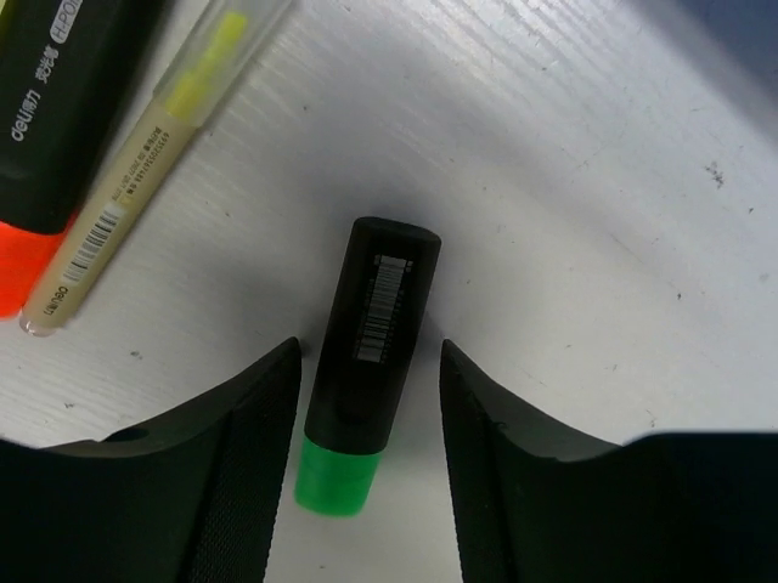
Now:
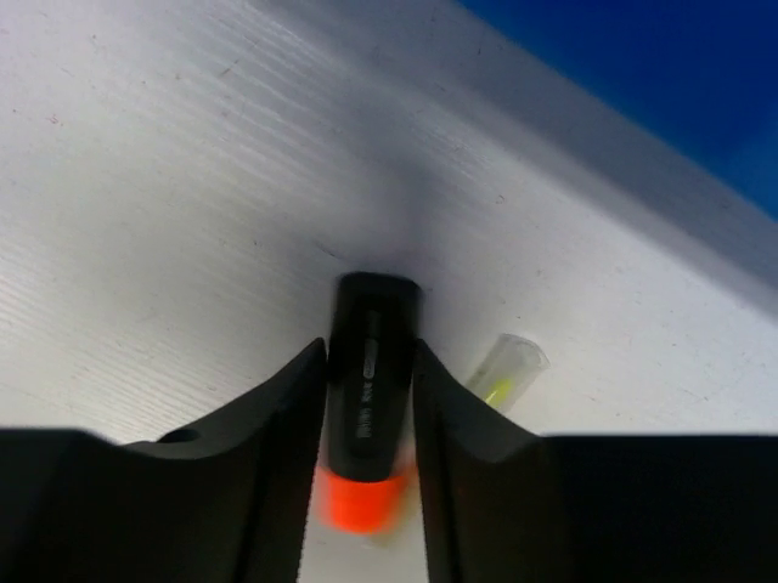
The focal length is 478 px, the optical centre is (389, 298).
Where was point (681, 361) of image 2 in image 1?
[546, 85]
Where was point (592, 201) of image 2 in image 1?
out of view
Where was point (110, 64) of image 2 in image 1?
out of view
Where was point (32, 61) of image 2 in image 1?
out of view
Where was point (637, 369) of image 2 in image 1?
[494, 98]
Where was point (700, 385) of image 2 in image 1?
[572, 129]
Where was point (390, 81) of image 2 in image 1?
out of view
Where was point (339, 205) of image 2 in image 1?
out of view
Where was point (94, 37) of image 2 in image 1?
out of view
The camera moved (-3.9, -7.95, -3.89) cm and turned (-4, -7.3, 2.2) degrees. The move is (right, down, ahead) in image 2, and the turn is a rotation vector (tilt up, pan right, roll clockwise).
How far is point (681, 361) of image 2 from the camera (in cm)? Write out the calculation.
Match in image 1: (546, 85)
Lens distortion: small
Without the rotation = (546, 85) rotated by (4, 7.3, -2.2) degrees = (614, 23)
Disparity in y = 23 − 361 = -338 px
Pixels from centre = 23 − 298 = -275 px
Depth = (focal length × move down − pixels from centre × move ahead) ÷ disparity = (478 × (-7.95) − (-275) × (-3.89)) ÷ (-338) = (-3800.1 − 1069.75) ÷ (-338) = -4869.85 ÷ (-338) = 14.4 cm
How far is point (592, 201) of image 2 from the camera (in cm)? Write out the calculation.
Match in image 1: out of view, so can't triangulate
Estimated depth ≈ 11.8 cm
